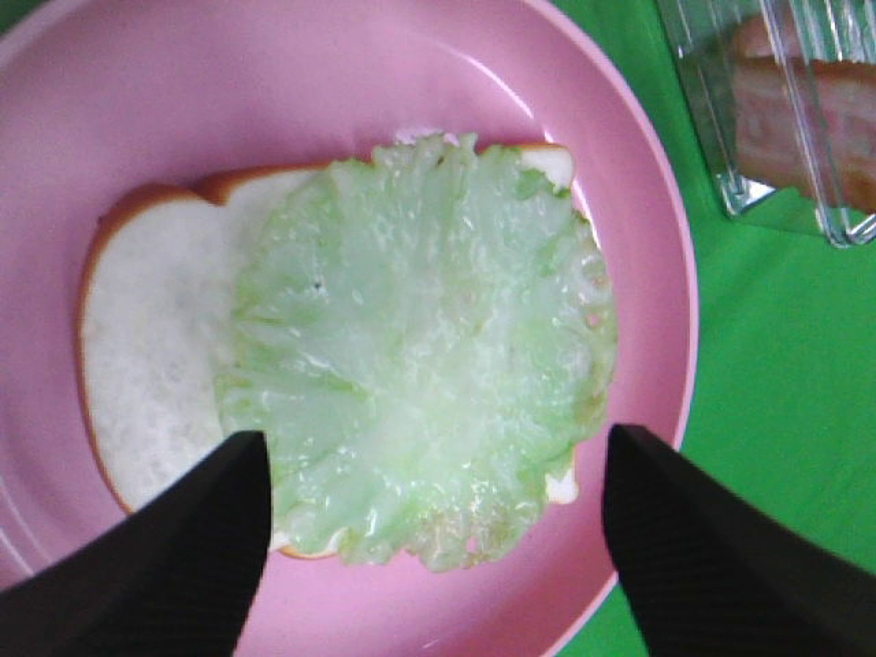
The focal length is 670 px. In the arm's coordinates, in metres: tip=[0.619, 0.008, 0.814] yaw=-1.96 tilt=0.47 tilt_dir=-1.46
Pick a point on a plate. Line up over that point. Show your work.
Plate: at (126, 95)
Where the gripper would land: (343, 395)
Gap right in the image ≈ -0.045 m
Gap up in the image ≈ 0.071 m
Image right, in the arm's axes = (cos(yaw), sin(yaw)) = (cos(-1.96), sin(-1.96)) = (-0.379, -0.925)
Image up, in the arm's axes = (-sin(yaw), cos(yaw)) = (0.925, -0.379)
Move = gap right × image right + gap up × image up = -0.045 × (-0.379, -0.925) + 0.071 × (0.925, -0.379) = (0.083, 0.015) m
New position = tip + move = (0.619, 0.008) + (0.083, 0.015) = (0.702, 0.023) m
Length of the move = √(0.083² + 0.015²) = 0.084 m
Already lined up (within 0.02 m)? 0.084 ≥ 0.02, so no
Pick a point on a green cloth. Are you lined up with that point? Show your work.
Green cloth: at (783, 420)
Where the gripper would land: (343, 395)
Gap right in the image ≈ 0.196 m
Gap up in the image ≈ -0.038 m
Image right, in the arm's axes = (cos(yaw), sin(yaw)) = (cos(-1.96), sin(-1.96)) = (-0.379, -0.925)
Image up, in the arm's axes = (-sin(yaw), cos(yaw)) = (0.925, -0.379)
Move = gap right × image right + gap up × image up = 0.196 × (-0.379, -0.925) + (-0.038) × (0.925, -0.379) = (-0.109, -0.167) m
New position = tip + move = (0.619, 0.008) + (-0.109, -0.167) = (0.510, -0.159) m
Length of the move = √((-0.109)² + (-0.167)²) = 0.199 m
Lined up (within 0.02 m)? 0.199 ≥ 0.02, so no
